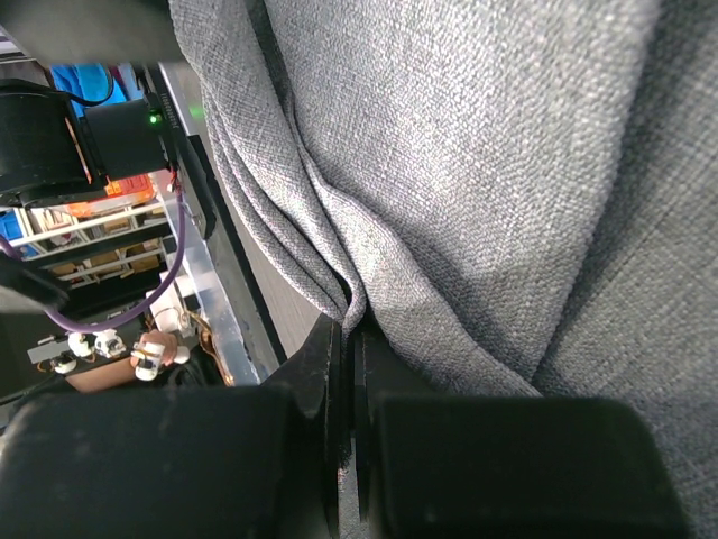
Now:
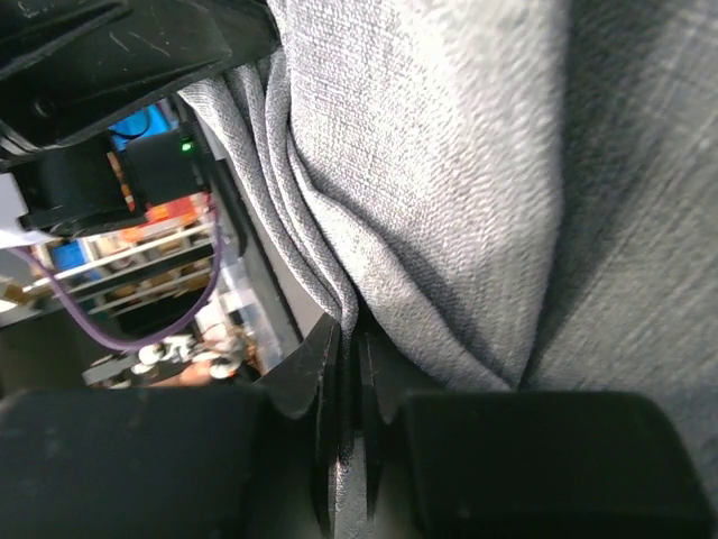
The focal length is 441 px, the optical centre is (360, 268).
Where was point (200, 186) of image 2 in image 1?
[166, 163]
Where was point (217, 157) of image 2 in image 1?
[187, 133]
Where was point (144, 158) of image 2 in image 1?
[106, 129]
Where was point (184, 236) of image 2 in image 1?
[133, 214]
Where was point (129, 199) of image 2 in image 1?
[86, 171]
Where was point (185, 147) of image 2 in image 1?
[153, 120]
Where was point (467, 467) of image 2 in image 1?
on the gripper
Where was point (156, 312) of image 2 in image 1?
[98, 293]
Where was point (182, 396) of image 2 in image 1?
on the gripper
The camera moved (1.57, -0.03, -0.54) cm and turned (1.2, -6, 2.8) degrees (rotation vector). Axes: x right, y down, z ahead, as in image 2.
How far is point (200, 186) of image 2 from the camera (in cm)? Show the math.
In image 1: (166, 163)
Lens distortion: small
Corrected for the turn = (166, 163) rotated by (-1.2, 6, -2.8) degrees = (215, 185)
Parallax in x = 215 − 200 = 15 px
Pixels from centre = 215 − 360 = -145 px
Depth = (focal length × move right − pixels from centre × move ahead) / parallax = (441 × 1.57 − (-145) × (-0.54)) / 15 = (692.37 − 78.3) / 15 = 614.07 / 15 = 40.9 cm
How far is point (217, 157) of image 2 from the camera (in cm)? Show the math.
In image 1: (187, 133)
Lens distortion: small
Corrected for the turn = (187, 133) rotated by (-1.2, 6, -2.8) degrees = (233, 155)
Parallax in x = 233 − 217 = 16 px
Pixels from centre = 233 − 360 = -127 px
Depth = (focal length × move right − pixels from centre × move ahead) / parallax = (441 × 1.57 − (-127) × (-0.54)) / 16 = (692.37 − 68.58) / 16 = 623.79 / 16 = 39.0 cm
